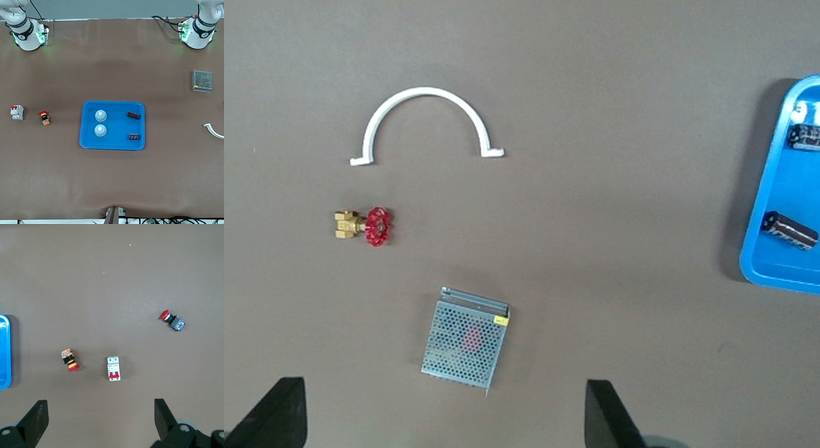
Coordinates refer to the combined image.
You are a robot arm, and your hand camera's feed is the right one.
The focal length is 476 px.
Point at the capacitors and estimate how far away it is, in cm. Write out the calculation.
Pixel: (791, 229)
Edges: (764, 218), (815, 243)
Span in pixels = √((815 - 764)² + (243 - 218)²) = 57 px
Real span ≈ 6.8 cm
Distance from the camera = focal length · real span / span in pixels = 476 · 6.8 / 57 = 56.8 cm
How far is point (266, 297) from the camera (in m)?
0.694
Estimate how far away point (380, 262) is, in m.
0.671
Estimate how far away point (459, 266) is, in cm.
66.5
